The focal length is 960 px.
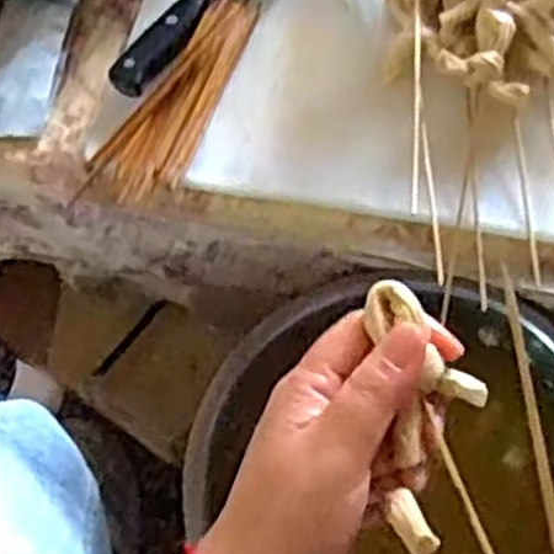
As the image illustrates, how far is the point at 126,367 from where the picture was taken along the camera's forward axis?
2.846ft

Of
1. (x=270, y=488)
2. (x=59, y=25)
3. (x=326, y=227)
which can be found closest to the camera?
(x=270, y=488)

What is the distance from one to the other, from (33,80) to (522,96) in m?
0.296

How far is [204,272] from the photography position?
68.4cm

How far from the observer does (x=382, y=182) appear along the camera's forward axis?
53.8 centimetres

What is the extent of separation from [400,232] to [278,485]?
0.246 m

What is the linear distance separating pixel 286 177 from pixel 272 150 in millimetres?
20

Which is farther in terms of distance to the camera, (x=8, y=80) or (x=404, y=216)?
(x=8, y=80)

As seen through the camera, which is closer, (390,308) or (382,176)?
(390,308)

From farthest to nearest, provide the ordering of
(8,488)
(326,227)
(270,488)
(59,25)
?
(59,25), (326,227), (8,488), (270,488)

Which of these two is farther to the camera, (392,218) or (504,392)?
(504,392)

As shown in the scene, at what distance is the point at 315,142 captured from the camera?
1.824 ft

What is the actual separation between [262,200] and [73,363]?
1.240 feet

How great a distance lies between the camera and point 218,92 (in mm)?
579

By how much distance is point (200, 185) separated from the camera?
21.78 inches

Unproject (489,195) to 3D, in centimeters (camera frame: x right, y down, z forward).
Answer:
(11.8, -4.5, 52.5)

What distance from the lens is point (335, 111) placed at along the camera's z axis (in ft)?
1.844

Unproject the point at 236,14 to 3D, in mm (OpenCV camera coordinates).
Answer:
(-25, -165, 601)

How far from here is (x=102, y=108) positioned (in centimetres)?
58.5

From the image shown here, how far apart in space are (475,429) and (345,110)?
0.776ft

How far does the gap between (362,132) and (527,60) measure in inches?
4.09

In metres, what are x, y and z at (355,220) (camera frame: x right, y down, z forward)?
(0.045, -0.032, 0.546)

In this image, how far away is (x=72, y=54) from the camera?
0.617 m
